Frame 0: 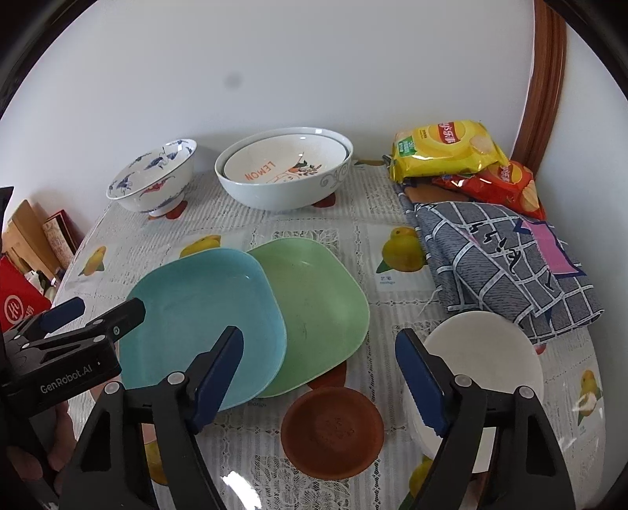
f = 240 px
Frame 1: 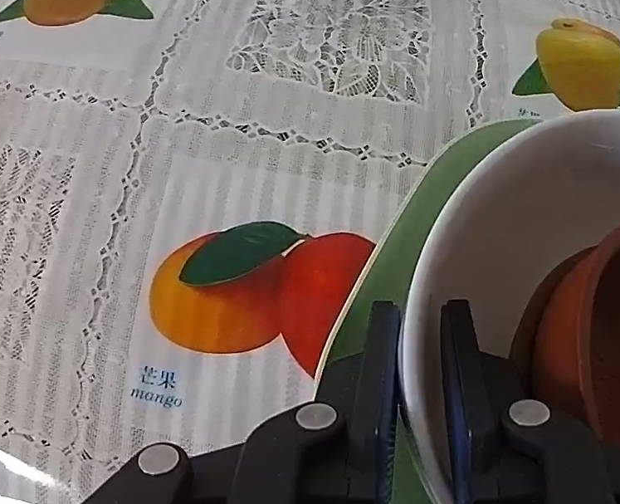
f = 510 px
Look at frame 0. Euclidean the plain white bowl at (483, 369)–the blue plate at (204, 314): 24.5 centimeters
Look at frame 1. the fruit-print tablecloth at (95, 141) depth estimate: 17.7 centimeters
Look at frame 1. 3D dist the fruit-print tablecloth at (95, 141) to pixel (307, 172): 8.2 centimeters
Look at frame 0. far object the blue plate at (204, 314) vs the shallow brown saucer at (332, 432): The blue plate
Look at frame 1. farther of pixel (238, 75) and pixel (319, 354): Pixel (238, 75)
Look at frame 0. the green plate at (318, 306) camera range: 23.3 centimeters
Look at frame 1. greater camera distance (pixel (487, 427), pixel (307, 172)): Pixel (307, 172)
